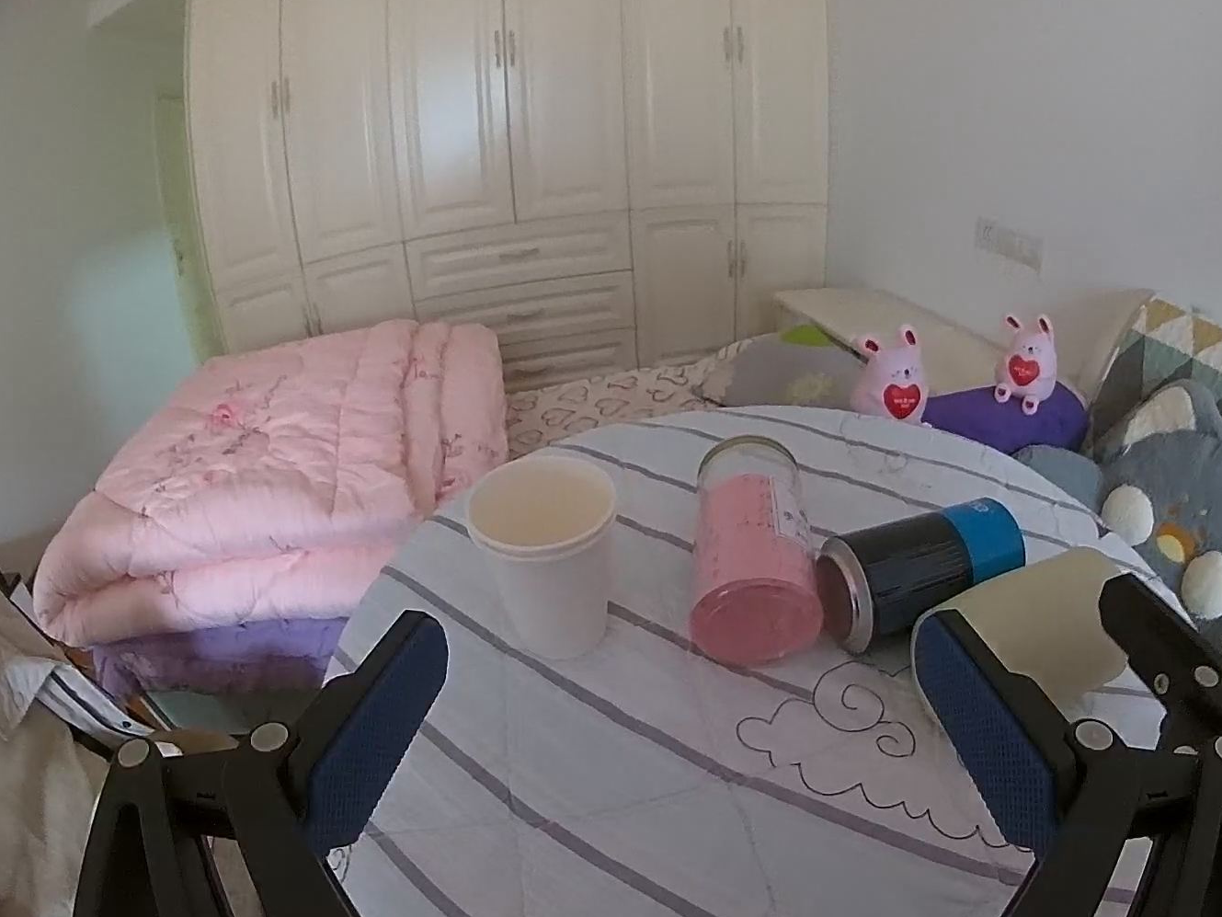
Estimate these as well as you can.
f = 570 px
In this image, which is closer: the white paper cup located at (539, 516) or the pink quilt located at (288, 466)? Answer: the white paper cup
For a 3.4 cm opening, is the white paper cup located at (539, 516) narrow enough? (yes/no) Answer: no
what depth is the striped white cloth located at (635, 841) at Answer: around 19.5 cm
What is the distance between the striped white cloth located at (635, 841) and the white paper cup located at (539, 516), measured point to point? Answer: around 15.3 cm
